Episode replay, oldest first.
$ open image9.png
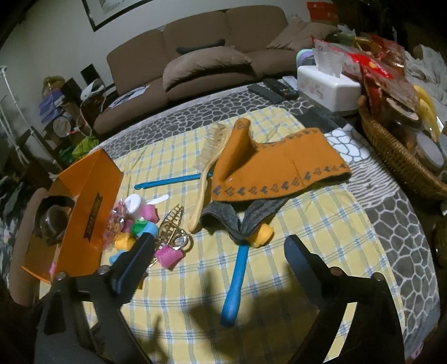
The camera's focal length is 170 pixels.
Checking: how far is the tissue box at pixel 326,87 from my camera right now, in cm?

~28.9 cm

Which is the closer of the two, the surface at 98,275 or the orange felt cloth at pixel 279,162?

The surface at 98,275

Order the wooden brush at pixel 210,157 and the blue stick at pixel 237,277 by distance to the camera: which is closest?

The blue stick

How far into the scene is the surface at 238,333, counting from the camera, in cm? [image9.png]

~14.0 cm

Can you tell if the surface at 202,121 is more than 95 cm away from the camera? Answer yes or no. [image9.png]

No

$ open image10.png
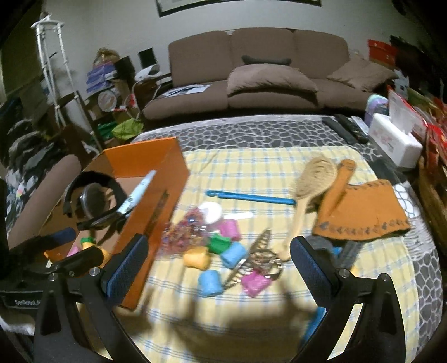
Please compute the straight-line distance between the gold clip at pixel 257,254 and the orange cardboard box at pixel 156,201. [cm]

~16.2 cm

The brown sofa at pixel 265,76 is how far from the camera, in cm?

~80.2 cm

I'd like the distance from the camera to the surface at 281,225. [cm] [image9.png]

~21.3 cm

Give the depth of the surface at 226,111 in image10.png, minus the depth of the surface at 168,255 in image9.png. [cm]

79.0 cm

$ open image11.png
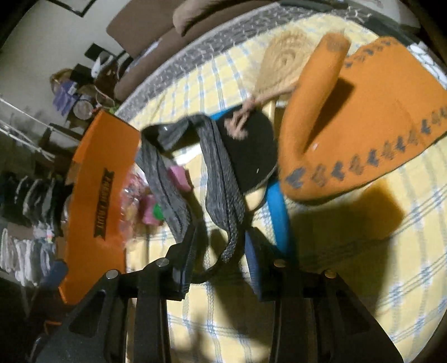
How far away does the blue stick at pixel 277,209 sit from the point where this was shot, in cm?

~12.1 cm

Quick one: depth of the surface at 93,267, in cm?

~15.0 cm

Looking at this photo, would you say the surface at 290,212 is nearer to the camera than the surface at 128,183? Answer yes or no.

Yes

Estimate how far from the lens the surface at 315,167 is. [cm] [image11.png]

~9.1 cm

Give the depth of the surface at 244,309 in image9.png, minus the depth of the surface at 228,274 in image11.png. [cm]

3.0 cm

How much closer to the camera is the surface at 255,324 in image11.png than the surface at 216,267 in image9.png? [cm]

10.1 cm

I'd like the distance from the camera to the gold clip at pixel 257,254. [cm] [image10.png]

~20.1 cm

